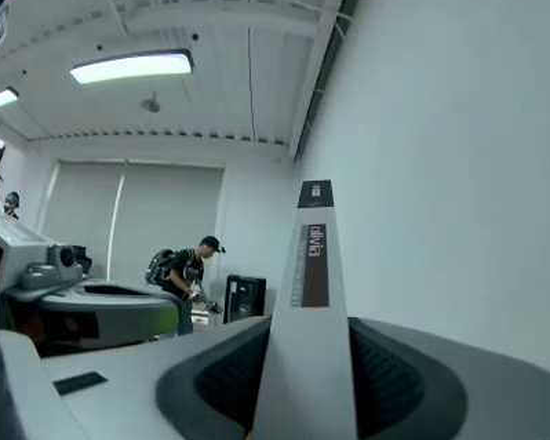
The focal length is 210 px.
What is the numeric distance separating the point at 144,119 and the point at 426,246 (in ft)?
10.683

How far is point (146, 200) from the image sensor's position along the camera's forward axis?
2907mm

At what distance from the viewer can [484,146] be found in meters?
0.243

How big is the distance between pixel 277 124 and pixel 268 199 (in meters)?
0.952

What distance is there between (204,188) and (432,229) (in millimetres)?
2910

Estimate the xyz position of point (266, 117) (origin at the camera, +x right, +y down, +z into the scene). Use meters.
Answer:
(-0.125, -1.190, 2.327)

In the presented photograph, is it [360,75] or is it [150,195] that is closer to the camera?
[360,75]

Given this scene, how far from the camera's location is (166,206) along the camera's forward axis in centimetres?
289.2

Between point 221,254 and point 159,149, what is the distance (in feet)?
5.804

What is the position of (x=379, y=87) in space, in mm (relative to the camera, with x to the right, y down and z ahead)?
(374, -507, 641)

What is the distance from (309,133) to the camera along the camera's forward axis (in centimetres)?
222.7

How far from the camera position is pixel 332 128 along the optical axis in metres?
1.296

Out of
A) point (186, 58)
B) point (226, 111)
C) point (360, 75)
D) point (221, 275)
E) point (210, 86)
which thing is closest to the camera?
point (360, 75)

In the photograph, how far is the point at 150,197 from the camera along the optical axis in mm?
2914

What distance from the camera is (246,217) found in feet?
8.973

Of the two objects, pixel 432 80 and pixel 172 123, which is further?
pixel 172 123

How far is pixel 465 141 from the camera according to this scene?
0.941 feet

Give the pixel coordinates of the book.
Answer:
(312, 286)
